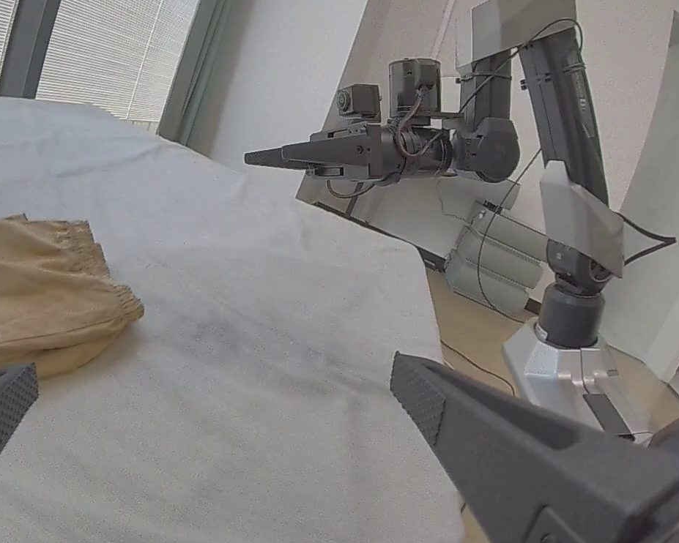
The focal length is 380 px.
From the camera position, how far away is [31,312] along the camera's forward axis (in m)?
0.26

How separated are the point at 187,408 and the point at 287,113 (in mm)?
1907

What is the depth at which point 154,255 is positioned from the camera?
51.7 centimetres

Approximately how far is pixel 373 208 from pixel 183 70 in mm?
1642

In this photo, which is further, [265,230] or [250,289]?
[265,230]

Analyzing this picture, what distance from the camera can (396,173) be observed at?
0.36 metres

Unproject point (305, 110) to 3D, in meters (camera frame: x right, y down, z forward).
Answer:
(-0.155, -0.863, 1.947)

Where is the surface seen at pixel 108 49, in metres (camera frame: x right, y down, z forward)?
(-0.992, -0.983, 1.277)

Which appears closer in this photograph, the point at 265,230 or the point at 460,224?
the point at 265,230

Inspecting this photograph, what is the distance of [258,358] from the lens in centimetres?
44.5

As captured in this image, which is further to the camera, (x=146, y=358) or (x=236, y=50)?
(x=236, y=50)

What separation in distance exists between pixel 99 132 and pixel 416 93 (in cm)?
103.0

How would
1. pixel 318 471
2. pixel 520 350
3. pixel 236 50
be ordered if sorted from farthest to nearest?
pixel 236 50, pixel 520 350, pixel 318 471

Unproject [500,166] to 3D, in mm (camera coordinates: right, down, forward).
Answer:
(168, -98, 385)

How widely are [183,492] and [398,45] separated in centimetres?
280.9

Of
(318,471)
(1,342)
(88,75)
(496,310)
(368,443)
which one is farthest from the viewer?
(496,310)

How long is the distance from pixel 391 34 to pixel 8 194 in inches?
104.33

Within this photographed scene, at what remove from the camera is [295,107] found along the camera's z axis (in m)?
1.95

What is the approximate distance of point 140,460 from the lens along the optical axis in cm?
26.1

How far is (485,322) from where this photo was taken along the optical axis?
2392 mm

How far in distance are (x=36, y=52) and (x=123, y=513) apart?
1.47m

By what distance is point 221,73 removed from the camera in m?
1.88

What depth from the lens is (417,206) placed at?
2.79m
